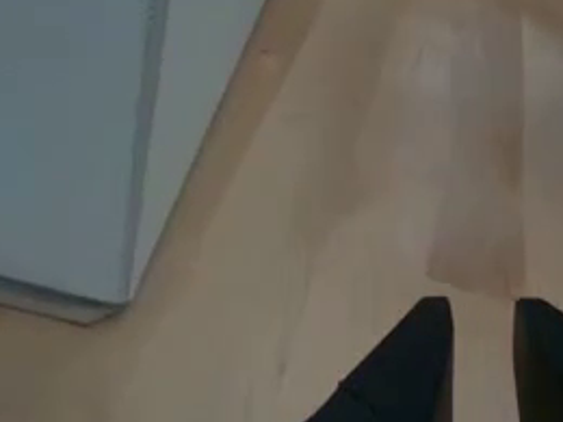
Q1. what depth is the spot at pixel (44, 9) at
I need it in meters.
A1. The spot at pixel (44, 9) sits about 0.158 meters away.

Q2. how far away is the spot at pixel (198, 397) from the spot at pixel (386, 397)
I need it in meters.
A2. The distance is about 0.153 meters.

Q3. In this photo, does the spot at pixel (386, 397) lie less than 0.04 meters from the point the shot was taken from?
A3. no

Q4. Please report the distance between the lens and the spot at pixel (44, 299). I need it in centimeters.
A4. I'd say 22.8 centimeters.

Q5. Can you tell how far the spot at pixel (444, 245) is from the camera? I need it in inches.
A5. About 11.3 inches from the camera.

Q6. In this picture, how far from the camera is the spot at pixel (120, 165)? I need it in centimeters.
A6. Depth: 18.6 centimeters.

